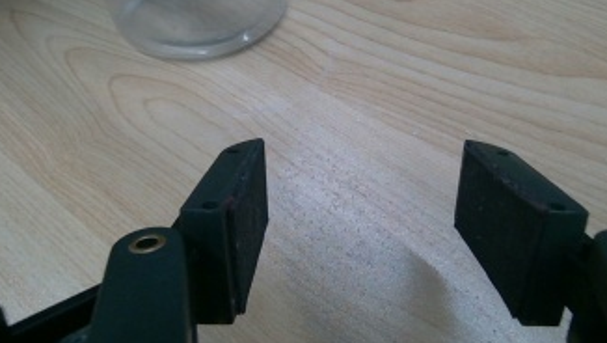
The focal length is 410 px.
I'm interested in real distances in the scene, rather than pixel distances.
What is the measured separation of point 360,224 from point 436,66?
81 mm

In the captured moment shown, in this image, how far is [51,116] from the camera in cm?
15.6

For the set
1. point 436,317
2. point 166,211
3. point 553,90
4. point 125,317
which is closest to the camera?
point 125,317

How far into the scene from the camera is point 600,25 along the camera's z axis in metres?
0.177

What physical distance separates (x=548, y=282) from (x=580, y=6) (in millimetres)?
177

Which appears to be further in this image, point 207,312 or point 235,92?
point 235,92

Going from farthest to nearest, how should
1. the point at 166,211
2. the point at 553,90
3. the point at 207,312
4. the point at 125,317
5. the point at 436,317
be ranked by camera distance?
the point at 553,90
the point at 166,211
the point at 436,317
the point at 207,312
the point at 125,317

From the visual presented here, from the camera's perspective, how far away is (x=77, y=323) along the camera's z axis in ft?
0.215

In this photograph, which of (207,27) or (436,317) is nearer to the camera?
(436,317)

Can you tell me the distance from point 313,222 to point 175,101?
74 mm

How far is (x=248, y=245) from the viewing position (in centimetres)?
8.2

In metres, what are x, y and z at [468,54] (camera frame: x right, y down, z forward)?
(0.071, -0.050, 0.168)

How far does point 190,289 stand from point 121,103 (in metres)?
0.119

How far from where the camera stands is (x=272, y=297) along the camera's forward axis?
0.114 meters

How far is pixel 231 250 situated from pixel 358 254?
56 millimetres

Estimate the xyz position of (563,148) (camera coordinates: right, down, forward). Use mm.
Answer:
(93, -8, 138)

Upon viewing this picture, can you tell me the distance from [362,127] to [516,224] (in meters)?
0.079

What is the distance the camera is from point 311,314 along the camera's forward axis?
11.0 centimetres

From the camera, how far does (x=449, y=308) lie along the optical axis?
109mm

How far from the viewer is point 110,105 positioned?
0.519 feet

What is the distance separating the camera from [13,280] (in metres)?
0.120

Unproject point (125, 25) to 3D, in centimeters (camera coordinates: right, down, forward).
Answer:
(-7.3, -6.0, 16.8)

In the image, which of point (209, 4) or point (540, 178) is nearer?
point (540, 178)
